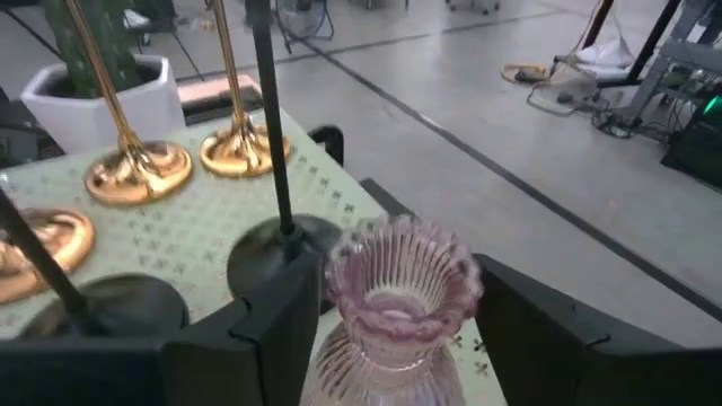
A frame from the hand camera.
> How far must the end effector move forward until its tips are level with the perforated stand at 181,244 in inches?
about 4 inches
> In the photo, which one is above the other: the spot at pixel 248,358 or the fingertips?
the fingertips
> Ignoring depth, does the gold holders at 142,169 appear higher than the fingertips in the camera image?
yes
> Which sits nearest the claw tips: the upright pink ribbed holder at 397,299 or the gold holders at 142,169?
the upright pink ribbed holder
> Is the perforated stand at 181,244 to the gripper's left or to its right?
left
